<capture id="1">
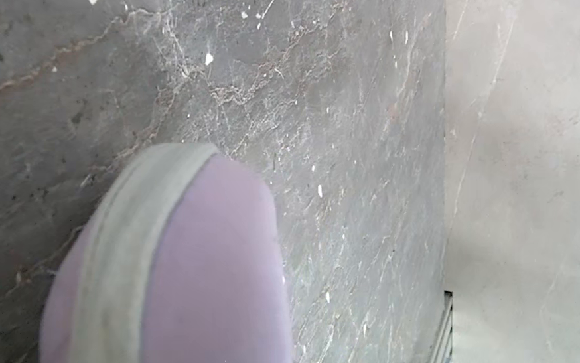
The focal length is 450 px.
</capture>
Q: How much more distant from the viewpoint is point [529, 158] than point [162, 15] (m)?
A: 0.481 metres
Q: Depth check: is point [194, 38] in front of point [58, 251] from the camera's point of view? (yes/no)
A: No
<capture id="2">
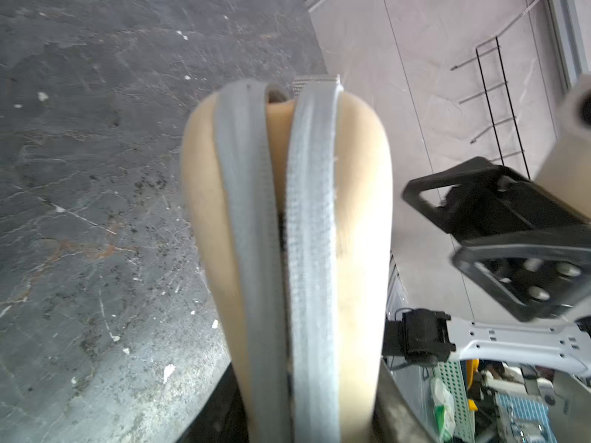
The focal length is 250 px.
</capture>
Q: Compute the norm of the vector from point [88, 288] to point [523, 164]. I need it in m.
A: 0.801 metres
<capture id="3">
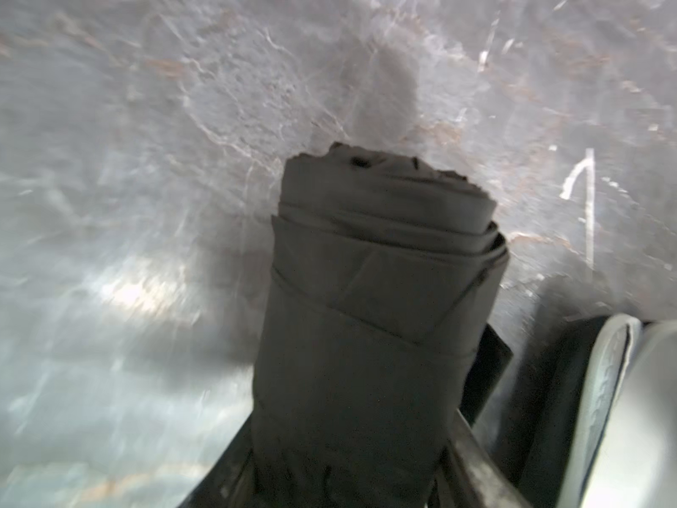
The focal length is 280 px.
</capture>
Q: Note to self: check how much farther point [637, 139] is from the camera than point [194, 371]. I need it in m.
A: 0.034 metres
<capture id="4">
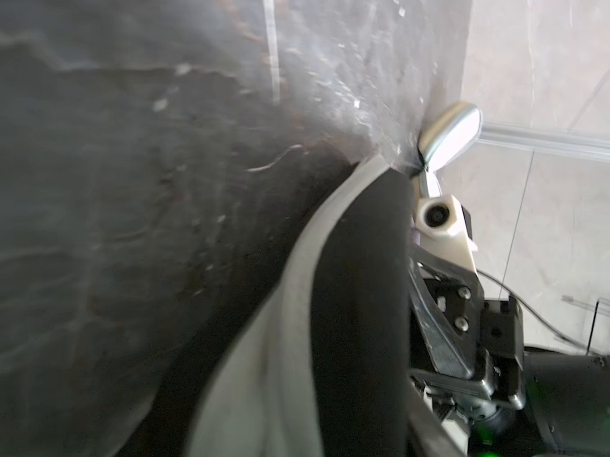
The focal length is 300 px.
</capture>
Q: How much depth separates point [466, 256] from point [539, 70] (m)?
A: 0.373 metres
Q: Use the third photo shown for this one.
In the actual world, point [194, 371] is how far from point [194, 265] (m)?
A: 0.037 metres
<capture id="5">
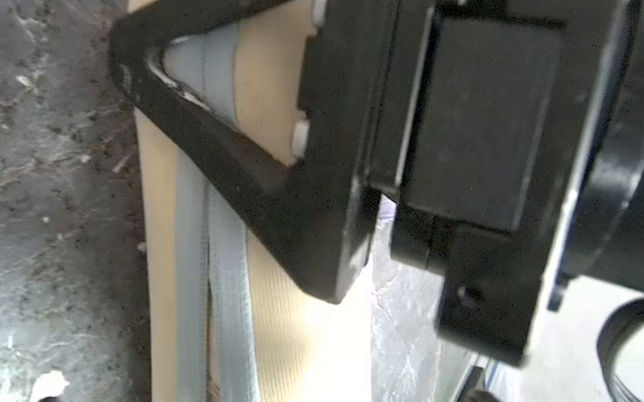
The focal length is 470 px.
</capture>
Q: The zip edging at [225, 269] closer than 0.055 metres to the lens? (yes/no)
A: No
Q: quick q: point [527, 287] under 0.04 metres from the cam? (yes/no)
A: No
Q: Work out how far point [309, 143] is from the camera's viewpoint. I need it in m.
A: 0.090 metres
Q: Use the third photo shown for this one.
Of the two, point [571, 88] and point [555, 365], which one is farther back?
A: Point [555, 365]
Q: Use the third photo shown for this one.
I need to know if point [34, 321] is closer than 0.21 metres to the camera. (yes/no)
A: Yes
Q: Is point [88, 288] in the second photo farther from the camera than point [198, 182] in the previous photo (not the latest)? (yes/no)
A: Yes
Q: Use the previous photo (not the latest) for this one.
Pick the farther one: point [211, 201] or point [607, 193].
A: Point [607, 193]
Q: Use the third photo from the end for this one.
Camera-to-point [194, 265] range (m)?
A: 0.095 metres
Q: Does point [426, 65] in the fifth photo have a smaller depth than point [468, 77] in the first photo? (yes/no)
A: Yes
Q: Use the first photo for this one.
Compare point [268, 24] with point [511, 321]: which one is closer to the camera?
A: Point [268, 24]
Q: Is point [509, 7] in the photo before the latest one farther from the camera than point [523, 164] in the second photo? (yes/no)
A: No
